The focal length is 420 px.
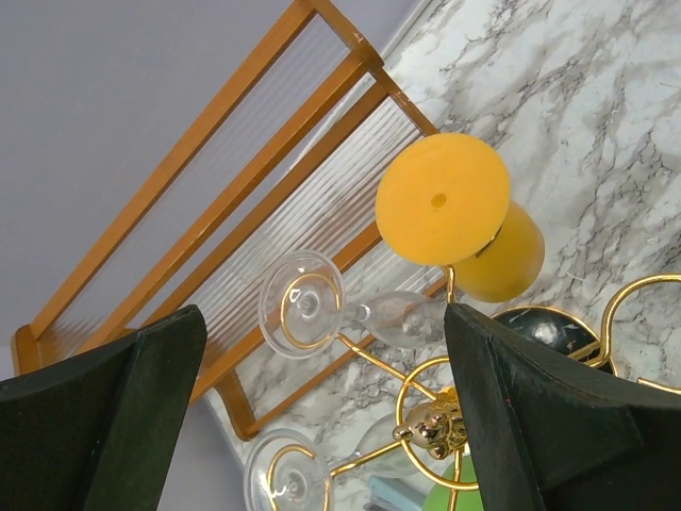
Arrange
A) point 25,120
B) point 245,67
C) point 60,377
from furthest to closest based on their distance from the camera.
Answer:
point 25,120
point 245,67
point 60,377

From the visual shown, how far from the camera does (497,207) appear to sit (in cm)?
21.2

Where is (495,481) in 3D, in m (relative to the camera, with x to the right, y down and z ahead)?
(0.038, 0.055, 0.104)

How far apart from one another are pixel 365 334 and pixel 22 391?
0.517 metres

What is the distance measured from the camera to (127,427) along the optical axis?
9.5 centimetres

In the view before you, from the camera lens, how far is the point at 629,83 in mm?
460

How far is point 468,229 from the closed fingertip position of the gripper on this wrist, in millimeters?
105

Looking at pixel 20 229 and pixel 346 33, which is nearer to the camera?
pixel 346 33

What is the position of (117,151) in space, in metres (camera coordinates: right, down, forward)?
(-0.286, -0.138, 0.522)

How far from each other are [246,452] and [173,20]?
603 mm

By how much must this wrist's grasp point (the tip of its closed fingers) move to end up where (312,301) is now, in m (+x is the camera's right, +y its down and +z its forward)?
(-0.013, 0.007, 0.116)

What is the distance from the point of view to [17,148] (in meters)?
0.454

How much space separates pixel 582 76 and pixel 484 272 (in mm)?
345

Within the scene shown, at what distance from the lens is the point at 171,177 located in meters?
0.389

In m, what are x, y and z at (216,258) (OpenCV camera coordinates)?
(-0.163, -0.004, 0.532)

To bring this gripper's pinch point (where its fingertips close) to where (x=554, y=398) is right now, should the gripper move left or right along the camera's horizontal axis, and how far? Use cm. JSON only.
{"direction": "right", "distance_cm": 4.5}

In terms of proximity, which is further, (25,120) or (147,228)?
(25,120)

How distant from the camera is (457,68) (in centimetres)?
57.5

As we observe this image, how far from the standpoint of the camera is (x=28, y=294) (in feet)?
1.893

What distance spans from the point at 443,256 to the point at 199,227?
219 mm

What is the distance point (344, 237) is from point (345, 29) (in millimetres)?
355

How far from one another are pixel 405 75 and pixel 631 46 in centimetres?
28.0

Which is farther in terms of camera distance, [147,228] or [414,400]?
[414,400]

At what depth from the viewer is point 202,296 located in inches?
21.55

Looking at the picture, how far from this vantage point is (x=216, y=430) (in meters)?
0.713

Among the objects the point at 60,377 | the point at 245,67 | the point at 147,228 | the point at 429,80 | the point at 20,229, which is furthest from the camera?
the point at 429,80

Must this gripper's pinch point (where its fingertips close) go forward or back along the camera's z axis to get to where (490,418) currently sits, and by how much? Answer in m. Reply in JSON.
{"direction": "back", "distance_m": 0.042}
